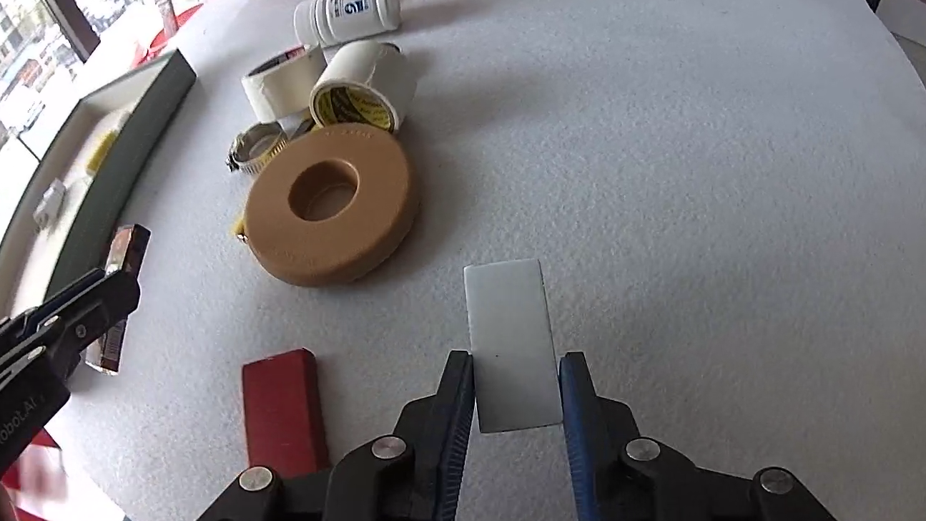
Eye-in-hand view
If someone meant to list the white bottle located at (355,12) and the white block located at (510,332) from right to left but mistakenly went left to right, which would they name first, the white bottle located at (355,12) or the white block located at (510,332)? the white bottle
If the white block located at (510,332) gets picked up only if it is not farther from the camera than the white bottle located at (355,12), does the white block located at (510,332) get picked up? yes
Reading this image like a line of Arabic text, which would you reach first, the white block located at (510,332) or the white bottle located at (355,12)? the white block
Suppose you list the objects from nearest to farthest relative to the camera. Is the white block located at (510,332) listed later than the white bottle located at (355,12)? no
